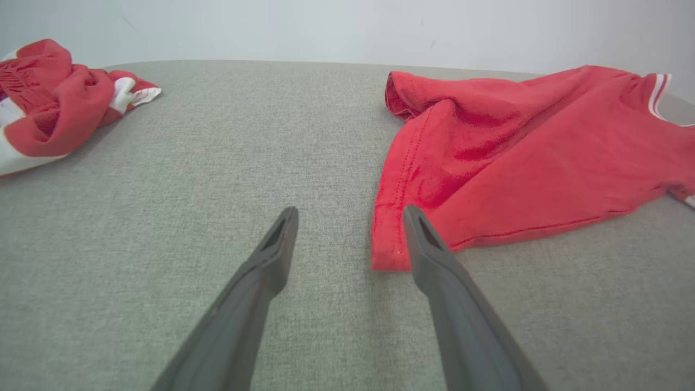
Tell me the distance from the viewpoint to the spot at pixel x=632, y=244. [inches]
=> I'd say 6.2 inches.
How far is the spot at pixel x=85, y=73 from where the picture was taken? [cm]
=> Estimated at 22.1 centimeters.
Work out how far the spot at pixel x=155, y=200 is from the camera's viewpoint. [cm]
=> Looks like 16.7 centimeters.
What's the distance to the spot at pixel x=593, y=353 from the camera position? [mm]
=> Close to 119 millimeters.
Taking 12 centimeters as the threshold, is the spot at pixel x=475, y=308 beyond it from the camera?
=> no
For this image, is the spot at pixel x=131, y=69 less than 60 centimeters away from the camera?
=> yes
